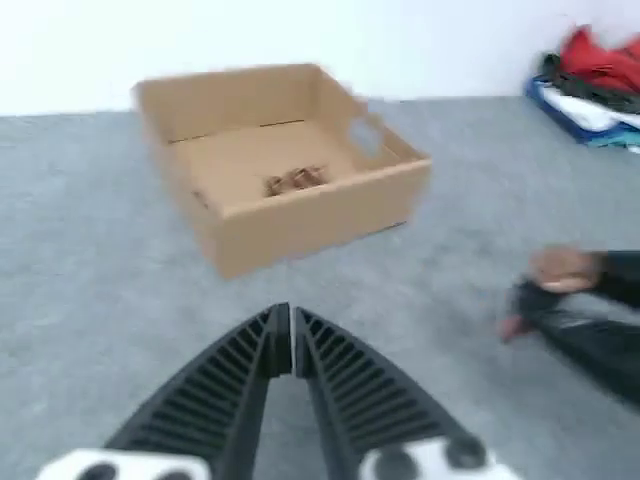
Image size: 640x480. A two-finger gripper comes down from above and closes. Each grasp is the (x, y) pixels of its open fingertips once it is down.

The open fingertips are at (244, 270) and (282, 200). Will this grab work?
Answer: Yes

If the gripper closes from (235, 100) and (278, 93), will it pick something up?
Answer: No

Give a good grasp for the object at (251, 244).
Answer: [[162, 233], [211, 185]]

